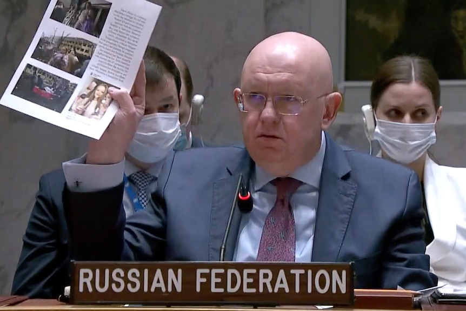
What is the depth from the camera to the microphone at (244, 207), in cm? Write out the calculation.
Edges: (243, 174), (220, 261)
Physical span across the line of sight ≈ 16.4 cm
Span in the image = √((243 - 220)² + (261 - 174)²) = 90 px
Focal length ≈ 2840 px
Distance from the camera = focal length × physical span / span in the image = 2840 × 16.4 / 90 = 517.5 cm
